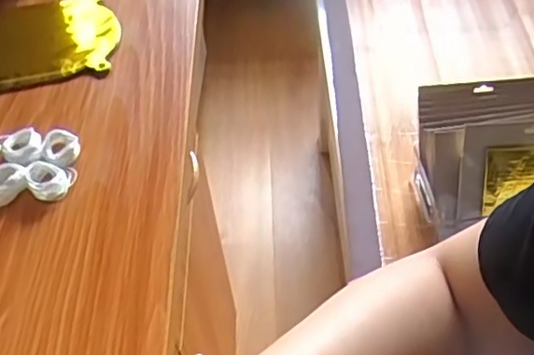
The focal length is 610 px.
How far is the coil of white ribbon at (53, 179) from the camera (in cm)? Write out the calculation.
Edge pixels: (25, 176), (76, 176)
Physical size ~ 3.7 cm
Size in pixels = 76 - 25 = 51 px
Distance = focal length * physical size / size in pixels = 610 * 3.7 / 51 = 44.3 cm
